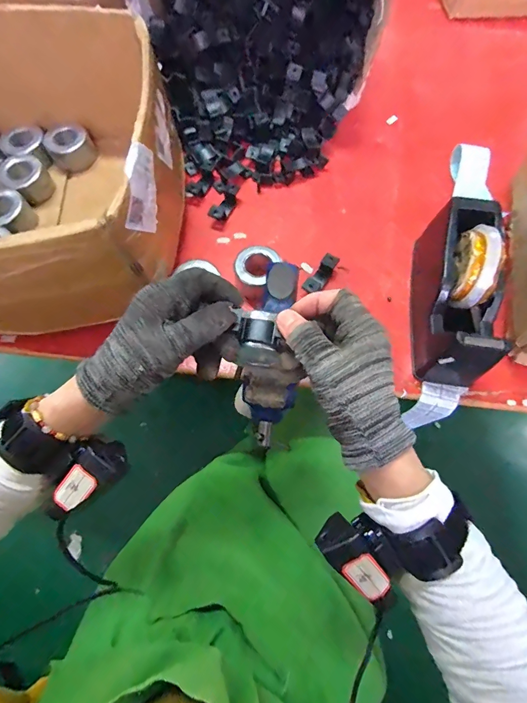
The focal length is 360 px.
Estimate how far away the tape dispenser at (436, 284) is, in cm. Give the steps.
Opposite edges: (452, 197), (464, 387)
Actual size ≈ 21.9 cm
Size in pixels = √((464 - 452)² + (387 - 197)²) = 190 px
Depth = focal length × actual size / size in pixels = 360 × 21.9 / 190 = 41.5 cm
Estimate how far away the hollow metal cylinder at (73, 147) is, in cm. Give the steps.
Opposite edges: (58, 126), (83, 172)
Actual size ≈ 8.0 cm
Size in pixels = √((83 - 58)² + (172 - 126)²) = 52 px
Depth = focal length × actual size / size in pixels = 360 × 8.0 / 52 = 55.4 cm
